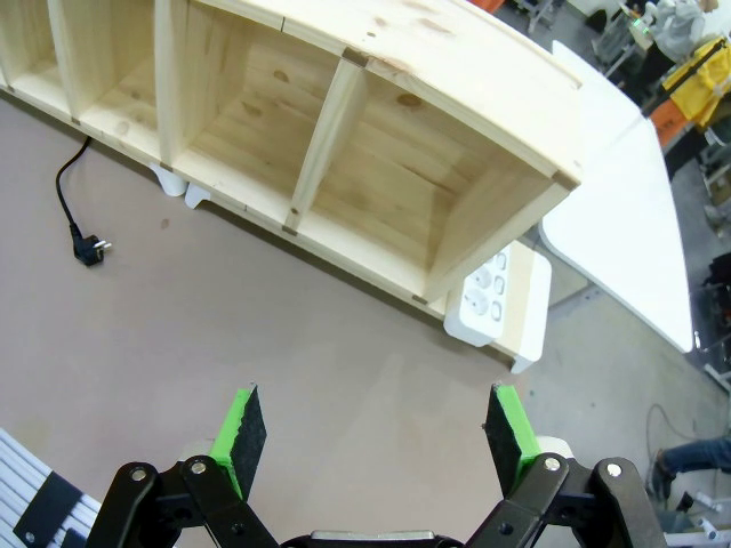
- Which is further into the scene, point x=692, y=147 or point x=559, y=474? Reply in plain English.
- Between point x=559, y=474 and point x=692, y=147, the one that lies farther from the camera is point x=692, y=147.
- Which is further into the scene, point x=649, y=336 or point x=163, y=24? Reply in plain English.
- Between point x=163, y=24 and point x=649, y=336, the one that lies farther from the camera is point x=649, y=336.
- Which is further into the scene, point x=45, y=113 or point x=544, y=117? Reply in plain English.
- Between point x=544, y=117 and point x=45, y=113, the one that lies farther from the camera is point x=45, y=113.
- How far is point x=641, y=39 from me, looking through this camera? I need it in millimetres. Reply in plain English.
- Looking through the camera, point x=641, y=39 is about 3076 mm away.
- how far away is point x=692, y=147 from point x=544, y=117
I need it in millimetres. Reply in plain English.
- Point x=544, y=117 and point x=692, y=147 sit about 3927 mm from each other.
